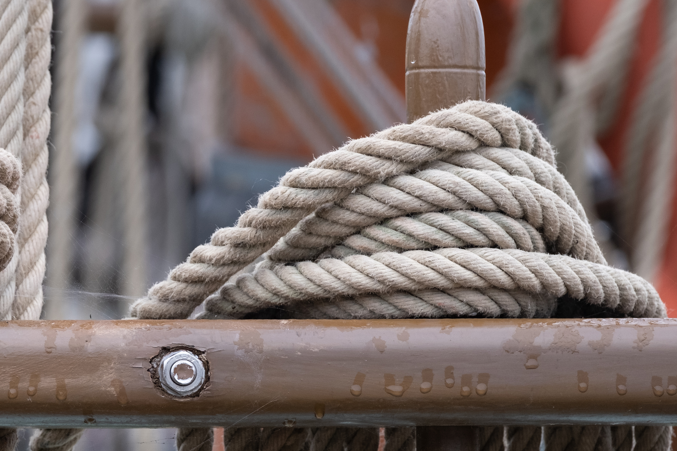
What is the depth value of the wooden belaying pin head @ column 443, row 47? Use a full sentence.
From where the picture was taken, the wooden belaying pin head @ column 443, row 47 is about 791 millimeters away.
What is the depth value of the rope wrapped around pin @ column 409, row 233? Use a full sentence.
From where the picture was taken, the rope wrapped around pin @ column 409, row 233 is about 790 millimeters away.
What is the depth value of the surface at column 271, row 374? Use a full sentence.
From where the picture was taken, the surface at column 271, row 374 is about 762 millimeters away.
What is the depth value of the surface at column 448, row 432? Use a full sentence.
From where the picture was taken, the surface at column 448, row 432 is about 797 millimeters away.
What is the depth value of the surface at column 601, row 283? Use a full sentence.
From where the picture was taken, the surface at column 601, row 283 is about 790 millimeters away.
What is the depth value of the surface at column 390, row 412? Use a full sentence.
From where the picture was taken, the surface at column 390, row 412 is about 763 millimeters away.
